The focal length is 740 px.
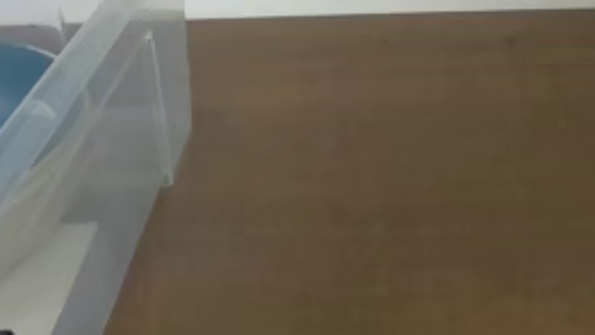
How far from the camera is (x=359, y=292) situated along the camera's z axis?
1.126 ft

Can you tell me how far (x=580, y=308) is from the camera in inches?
12.58

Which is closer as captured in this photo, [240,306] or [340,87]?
[240,306]

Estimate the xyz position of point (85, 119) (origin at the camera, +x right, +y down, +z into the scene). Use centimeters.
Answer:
(-7.5, -1.8, 27.3)

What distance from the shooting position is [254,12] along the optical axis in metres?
0.616

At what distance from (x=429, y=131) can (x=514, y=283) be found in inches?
5.43

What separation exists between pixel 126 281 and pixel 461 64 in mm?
281

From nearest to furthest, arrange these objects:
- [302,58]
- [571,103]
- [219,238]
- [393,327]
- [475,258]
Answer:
[393,327], [475,258], [219,238], [571,103], [302,58]

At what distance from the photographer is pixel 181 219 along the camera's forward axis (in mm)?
399

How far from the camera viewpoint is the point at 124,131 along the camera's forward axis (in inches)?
13.36

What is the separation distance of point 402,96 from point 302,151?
0.089 meters

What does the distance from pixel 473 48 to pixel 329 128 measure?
14.9 centimetres

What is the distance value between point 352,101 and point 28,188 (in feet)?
0.957

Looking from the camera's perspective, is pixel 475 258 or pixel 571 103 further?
pixel 571 103

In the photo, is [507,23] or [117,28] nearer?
[117,28]

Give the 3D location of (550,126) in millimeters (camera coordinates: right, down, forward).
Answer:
(156, -25, 441)

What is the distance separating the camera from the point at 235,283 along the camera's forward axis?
1.167 ft

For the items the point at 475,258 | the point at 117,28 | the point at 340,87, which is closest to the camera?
the point at 117,28

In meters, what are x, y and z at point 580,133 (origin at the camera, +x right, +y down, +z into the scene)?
(0.172, -0.020, 0.434)

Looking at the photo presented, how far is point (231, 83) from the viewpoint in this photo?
20.58 inches

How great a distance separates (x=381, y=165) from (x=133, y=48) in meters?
0.162

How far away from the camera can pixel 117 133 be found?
0.327 m

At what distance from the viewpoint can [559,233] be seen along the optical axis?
1.187 feet
